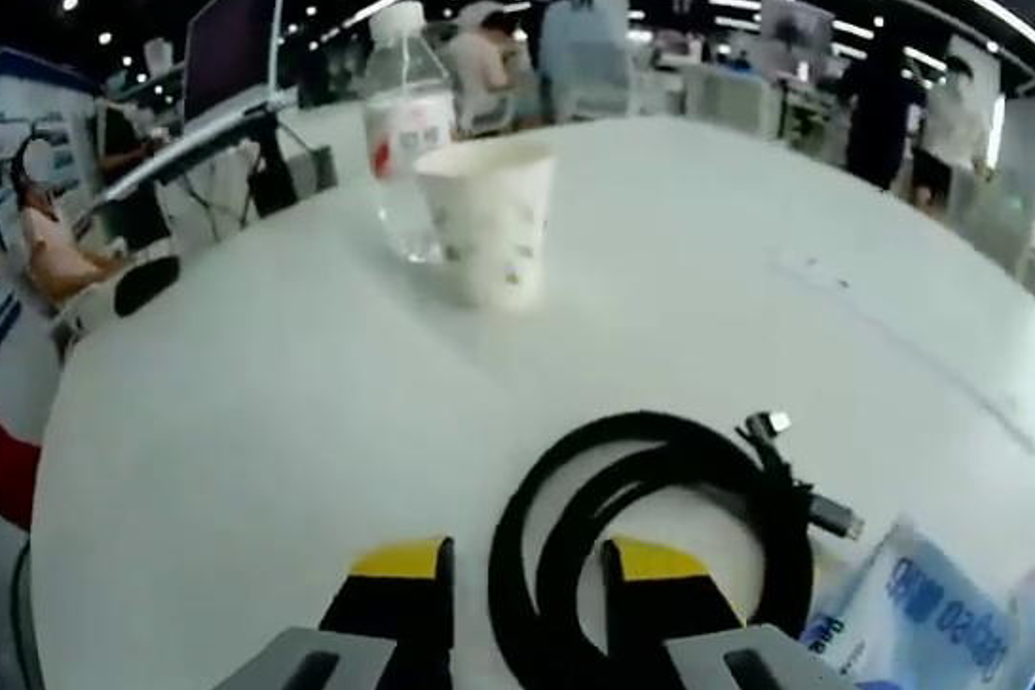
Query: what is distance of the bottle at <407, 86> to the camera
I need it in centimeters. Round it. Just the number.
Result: 18
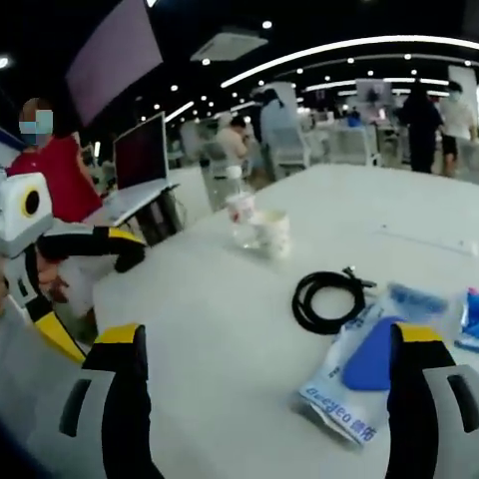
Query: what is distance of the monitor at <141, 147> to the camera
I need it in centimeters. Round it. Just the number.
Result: 60
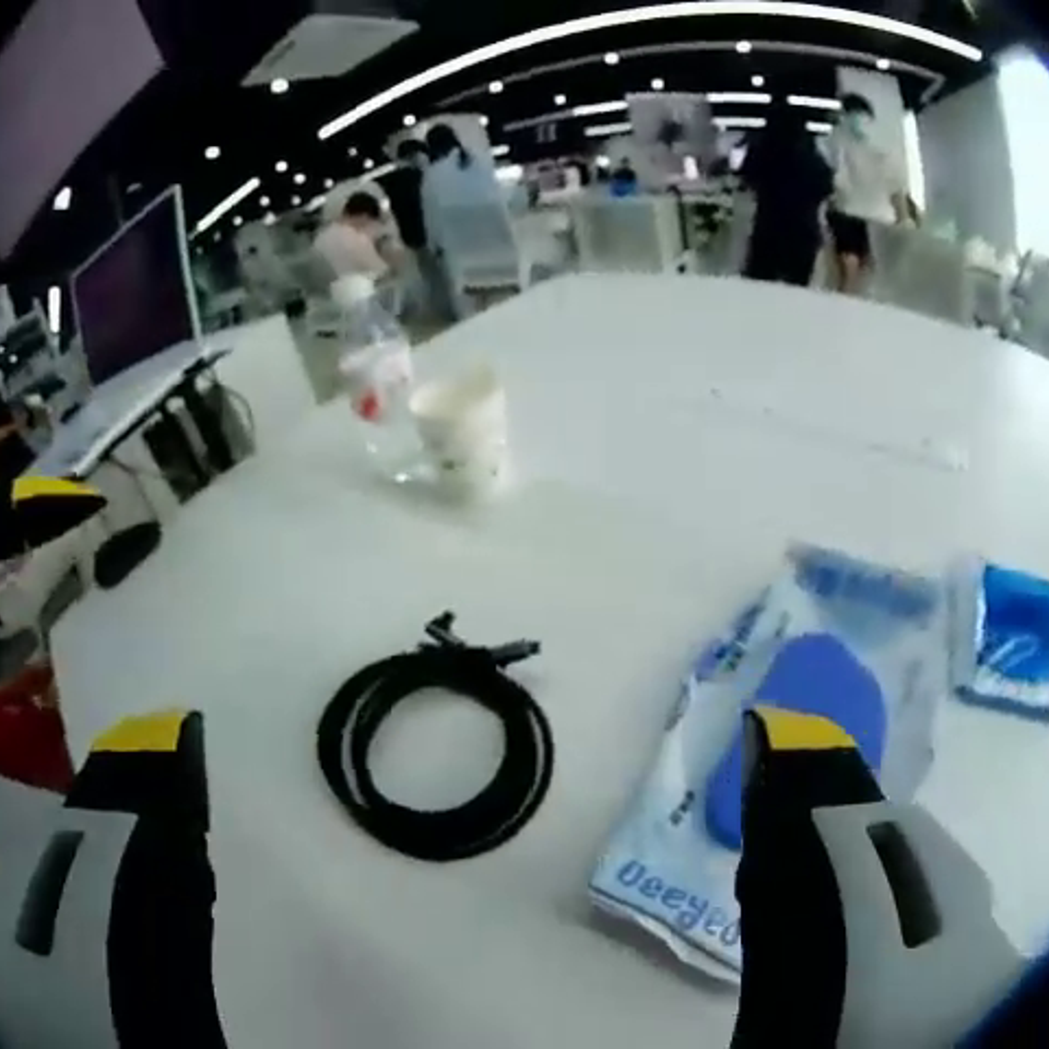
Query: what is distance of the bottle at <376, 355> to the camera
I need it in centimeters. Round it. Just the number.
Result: 33
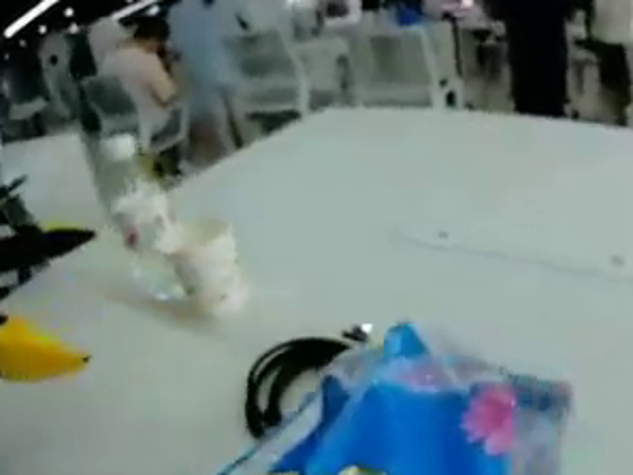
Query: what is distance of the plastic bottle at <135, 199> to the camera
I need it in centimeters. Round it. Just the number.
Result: 41
